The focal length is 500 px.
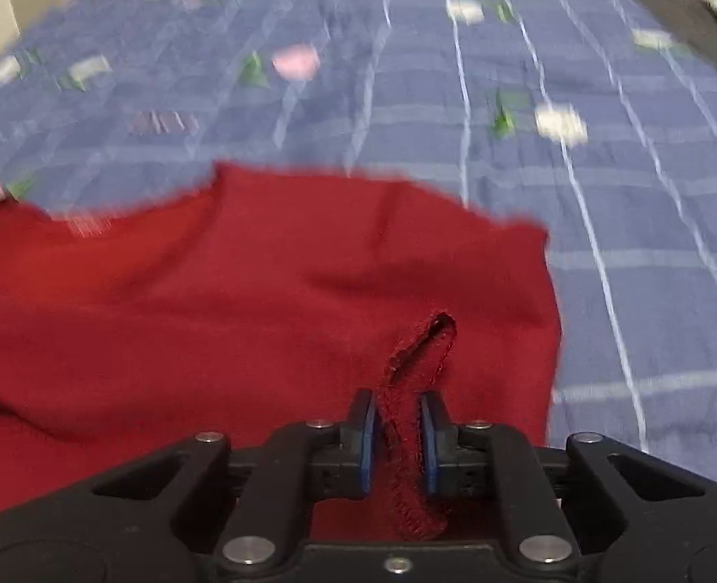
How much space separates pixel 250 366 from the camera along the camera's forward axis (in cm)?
19.1

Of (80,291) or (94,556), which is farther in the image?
(80,291)

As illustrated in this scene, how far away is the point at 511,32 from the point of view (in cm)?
42.8

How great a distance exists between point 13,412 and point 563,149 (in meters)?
0.341

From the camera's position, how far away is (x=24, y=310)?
21.8 cm

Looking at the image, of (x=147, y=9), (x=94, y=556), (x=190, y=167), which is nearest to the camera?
(x=94, y=556)

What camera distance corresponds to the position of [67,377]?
0.644ft

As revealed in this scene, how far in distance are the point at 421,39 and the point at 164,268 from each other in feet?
1.022

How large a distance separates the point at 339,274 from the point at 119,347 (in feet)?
0.335

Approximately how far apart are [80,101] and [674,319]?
1.653 feet

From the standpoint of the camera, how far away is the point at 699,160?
281 mm

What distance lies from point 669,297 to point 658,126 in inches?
6.81

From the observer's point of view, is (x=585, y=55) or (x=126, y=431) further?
(x=585, y=55)

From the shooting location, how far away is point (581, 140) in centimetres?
30.3

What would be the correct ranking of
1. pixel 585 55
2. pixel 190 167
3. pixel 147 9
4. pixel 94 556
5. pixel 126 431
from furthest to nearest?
1. pixel 147 9
2. pixel 585 55
3. pixel 190 167
4. pixel 126 431
5. pixel 94 556

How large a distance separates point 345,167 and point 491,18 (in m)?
0.301

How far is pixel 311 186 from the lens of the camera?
26.6 centimetres

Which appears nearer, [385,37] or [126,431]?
[126,431]

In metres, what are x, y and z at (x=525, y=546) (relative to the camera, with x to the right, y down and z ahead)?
(0.020, 0.032, 0.055)

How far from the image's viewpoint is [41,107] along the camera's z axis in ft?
1.365

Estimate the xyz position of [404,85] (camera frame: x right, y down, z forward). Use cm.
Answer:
(3.1, -14.9, 34.5)

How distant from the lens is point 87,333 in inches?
8.17

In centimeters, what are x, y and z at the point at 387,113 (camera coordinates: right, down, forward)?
(1.9, -11.9, 32.4)
